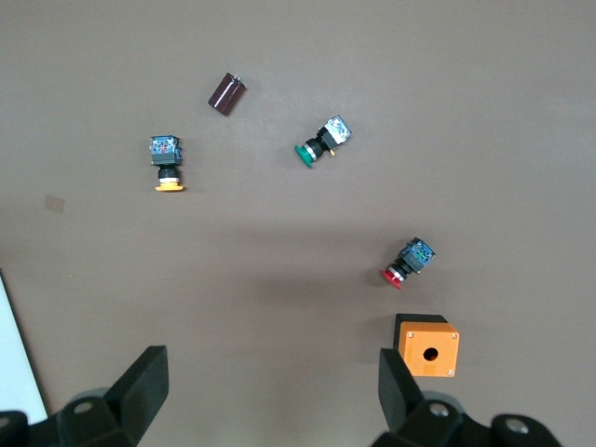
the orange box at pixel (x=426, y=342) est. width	0.09 m.
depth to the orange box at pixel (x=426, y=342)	0.53 m.
